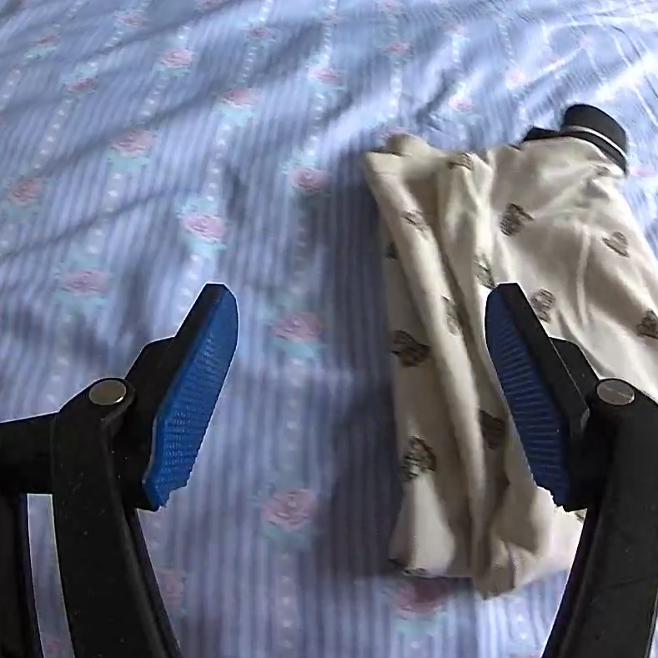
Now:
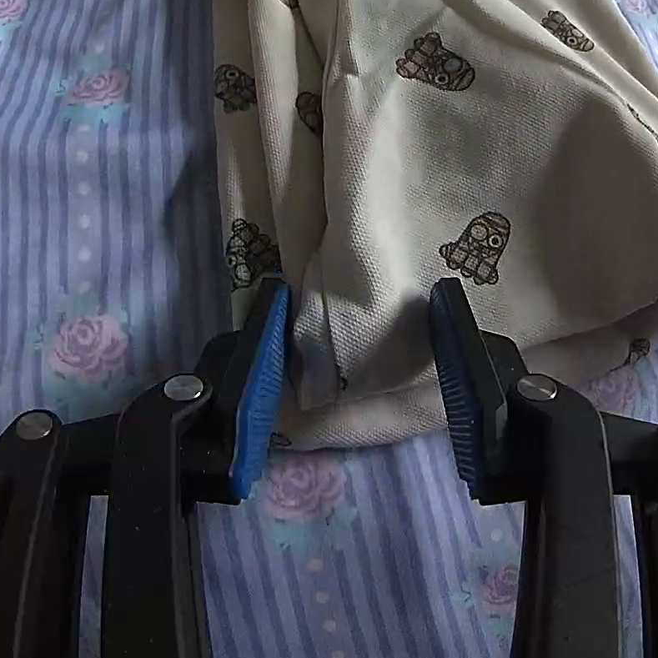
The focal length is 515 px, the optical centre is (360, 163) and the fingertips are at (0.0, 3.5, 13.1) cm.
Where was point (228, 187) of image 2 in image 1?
[405, 420]
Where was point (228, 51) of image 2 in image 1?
[399, 317]
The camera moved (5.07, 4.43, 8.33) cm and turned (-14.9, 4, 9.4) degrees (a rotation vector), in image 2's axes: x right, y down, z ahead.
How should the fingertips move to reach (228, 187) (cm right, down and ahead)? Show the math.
Same point in image 1: (405, 420)
Lens distortion: too large to triangulate
Depth by eye ≈ 13.9 cm
Right of the camera = (x - centre x) * depth / focal length = (228 - 360) * 13.9 / 515 = -3.6 cm
Down from the camera = (y - centre y) * depth / focal length = (187 - 163) * 13.9 / 515 = 0.6 cm
Offset = (right, down, depth) - fingertips = (-3.6, 0.6, 13.9) - (0.0, 3.5, 13.1) = (-3.6, -2.9, 0.8) cm
If I closed now, would that point be between the fingertips? no
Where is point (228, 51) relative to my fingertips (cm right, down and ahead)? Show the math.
Same point in image 1: (399, 317)
Lens distortion: small
Corrected for the turn = (399, 317) rotated by (14.9, -4, -9.4) degrees = (375, 174)
Disparity in x = 375 - 228 = 147 px
Pixels from centre = 375 - 360 = 15 px
Depth = (focal length * move right - pixels from centre * move ahead) / disparity = (515 * 5.07 - 15 * 8.33) / 147 = (2611.05 - 124.95) / 147 = 2486.1 / 147 = 16.9 cm
Right of the camera ≈ -4.5 cm
Down from the camera ≈ -3.8 cm
Offset = (right, down, depth) - fingertips = (-4.5, -3.8, 16.9) - (0.0, 3.5, 13.1) = (-4.5, -7.3, 3.8) cm
If I closed now, would that point be between the fingertips? no
